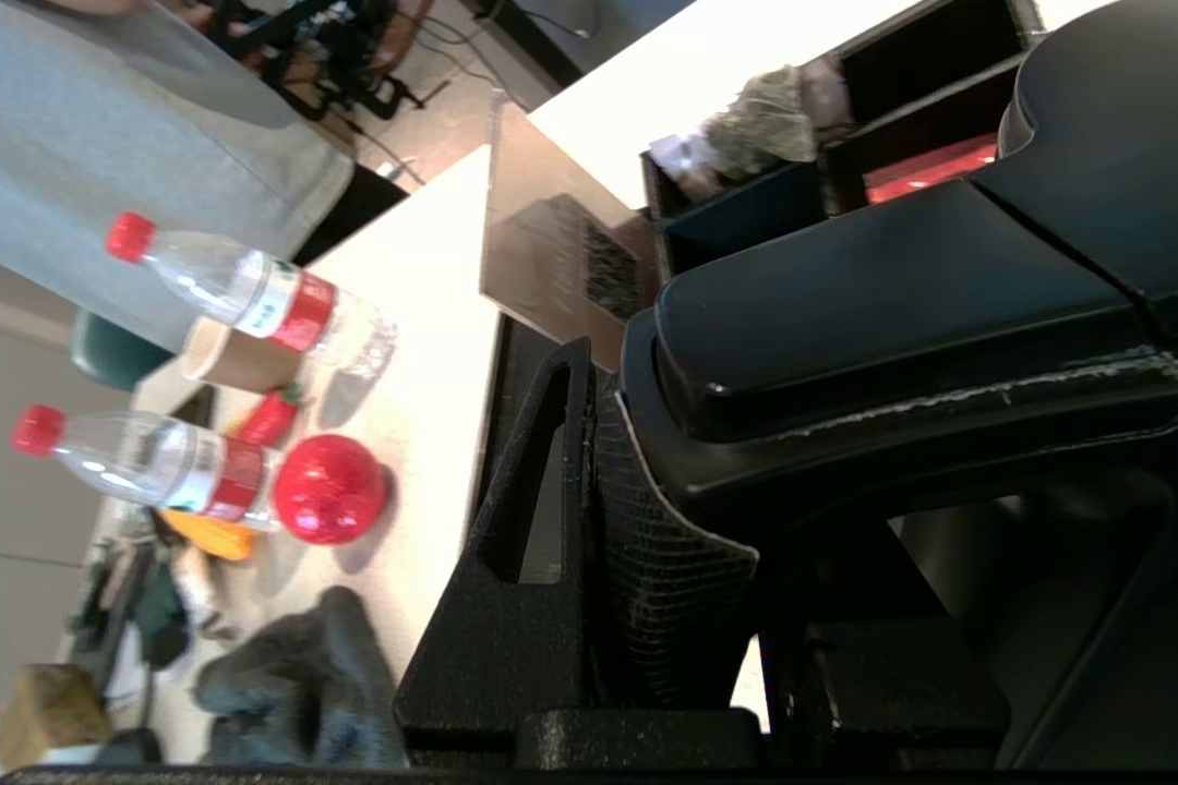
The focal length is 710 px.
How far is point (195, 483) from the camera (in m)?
0.51
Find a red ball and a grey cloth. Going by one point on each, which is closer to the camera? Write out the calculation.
Red ball: pixel (332, 488), depth ~ 48.9 cm
Grey cloth: pixel (89, 118), depth ~ 73.4 cm
Depths: 48.9 < 73.4
Answer: red ball
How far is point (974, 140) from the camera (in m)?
0.28
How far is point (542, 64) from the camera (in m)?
1.44
